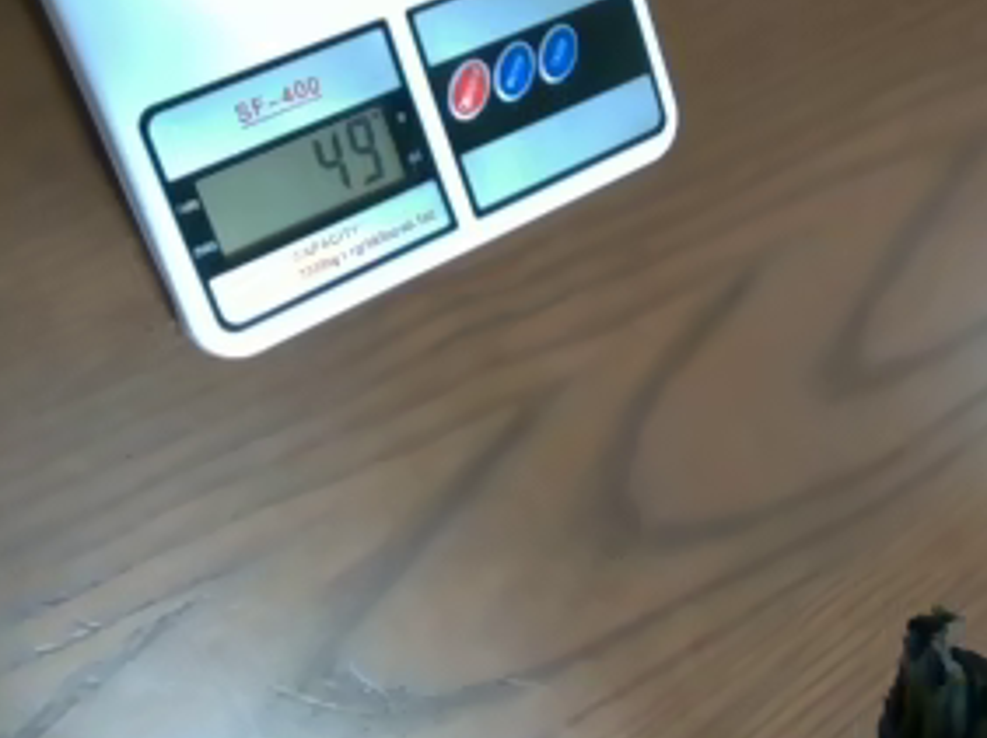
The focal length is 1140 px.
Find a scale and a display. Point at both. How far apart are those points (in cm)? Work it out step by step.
Scale: pixel (344, 5), depth ≈ 27.5 cm
Display: pixel (330, 166), depth ≈ 27.6 cm
Gap across the image ≈ 3.9 cm
Depth gap = 27.6 − 27.5 = 0.1 cm
Distance = √(gap across the image² + depth gap²) = √(3.9² + 0.1²) = 3.9 cm
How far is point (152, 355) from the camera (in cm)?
27.6
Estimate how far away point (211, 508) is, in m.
0.279
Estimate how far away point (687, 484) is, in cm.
33.4
